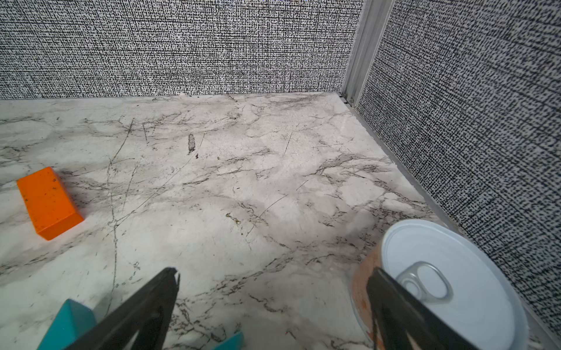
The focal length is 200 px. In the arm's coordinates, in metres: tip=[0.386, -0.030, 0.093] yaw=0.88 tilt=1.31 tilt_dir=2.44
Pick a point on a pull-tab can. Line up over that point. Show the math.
Pull-tab can: pixel (449, 273)
Where the gripper would land: (270, 325)
Gap right in the image ≈ 0.109 m
Gap up in the image ≈ 0.015 m
Image right, in the arm's axes = (cos(yaw), sin(yaw)) = (cos(0.88), sin(0.88)) = (0.637, 0.771)
Image up, in the arm's axes = (-sin(yaw), cos(yaw)) = (-0.771, 0.637)
Move = gap right * image right + gap up * image up = 0.109 * (0.637, 0.771) + 0.015 * (-0.771, 0.637) = (0.058, 0.094) m
Target = tip + move = (0.386, -0.030) + (0.058, 0.094) = (0.444, 0.064) m
Distance to move = sqrt(0.058^2 + 0.094^2) = 0.110 m
Lined up to begin with (within 0.02 m)? 0.110 >= 0.02, so no
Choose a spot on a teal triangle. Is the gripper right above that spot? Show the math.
Teal triangle: pixel (69, 320)
Where the gripper would land: (270, 325)
Gap right in the image ≈ -0.127 m
Gap up in the image ≈ -0.005 m (measured in the arm's xy plane; from this camera angle, the point appears above the landing spot)
Image right, in the arm's axes = (cos(yaw), sin(yaw)) = (cos(0.88), sin(0.88)) = (0.637, 0.771)
Image up, in the arm's axes = (-sin(yaw), cos(yaw)) = (-0.771, 0.637)
Move = gap right * image right + gap up * image up = -0.127 * (0.637, 0.771) + (-0.005) * (-0.771, 0.637) = (-0.077, -0.101) m
Target = tip + move = (0.386, -0.030) + (-0.077, -0.101) = (0.309, -0.131) m
Distance to move = sqrt((-0.077)^2 + (-0.101)^2) = 0.127 m
Lined up (within 0.02 m)? 0.127 >= 0.02, so no
